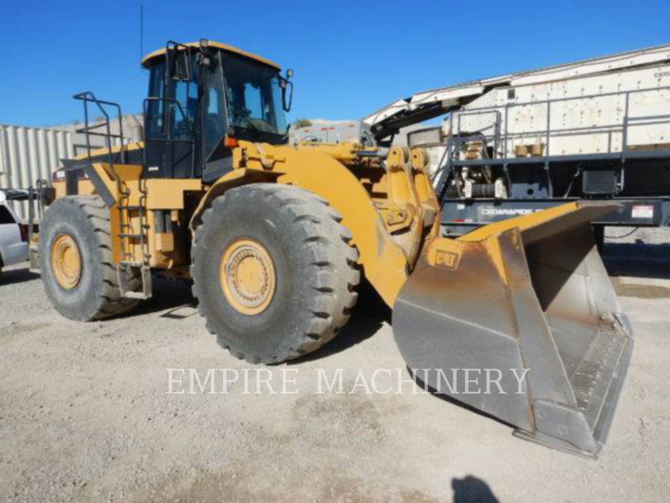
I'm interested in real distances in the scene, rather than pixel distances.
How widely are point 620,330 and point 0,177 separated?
15.9m

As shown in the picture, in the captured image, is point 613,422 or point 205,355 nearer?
point 613,422

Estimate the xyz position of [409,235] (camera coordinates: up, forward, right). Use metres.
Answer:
(0.12, 3.75, 0.57)

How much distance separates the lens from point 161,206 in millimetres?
4871

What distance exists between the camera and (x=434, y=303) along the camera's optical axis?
307 centimetres

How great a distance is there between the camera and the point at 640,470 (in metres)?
2.51

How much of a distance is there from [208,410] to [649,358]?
144 inches

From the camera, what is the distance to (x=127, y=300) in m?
5.45

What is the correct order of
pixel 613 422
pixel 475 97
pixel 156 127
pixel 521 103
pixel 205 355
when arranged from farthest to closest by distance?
pixel 475 97, pixel 521 103, pixel 156 127, pixel 205 355, pixel 613 422

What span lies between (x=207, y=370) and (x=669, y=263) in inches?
373

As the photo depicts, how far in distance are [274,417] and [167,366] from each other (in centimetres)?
136

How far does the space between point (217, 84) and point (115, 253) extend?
2.07 m

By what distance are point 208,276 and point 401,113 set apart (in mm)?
8546

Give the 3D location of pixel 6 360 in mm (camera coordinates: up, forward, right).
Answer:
(-969, 4301, -2917)

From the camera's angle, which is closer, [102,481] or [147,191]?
[102,481]

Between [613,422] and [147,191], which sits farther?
[147,191]

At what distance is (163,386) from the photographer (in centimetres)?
368

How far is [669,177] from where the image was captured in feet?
25.4

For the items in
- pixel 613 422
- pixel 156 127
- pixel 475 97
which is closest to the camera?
pixel 613 422

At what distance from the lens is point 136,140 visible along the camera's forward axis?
663 centimetres

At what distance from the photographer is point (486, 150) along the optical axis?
343 inches

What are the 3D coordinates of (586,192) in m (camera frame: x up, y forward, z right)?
(0.92, 7.51, 3.91)

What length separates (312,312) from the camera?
3.49 metres
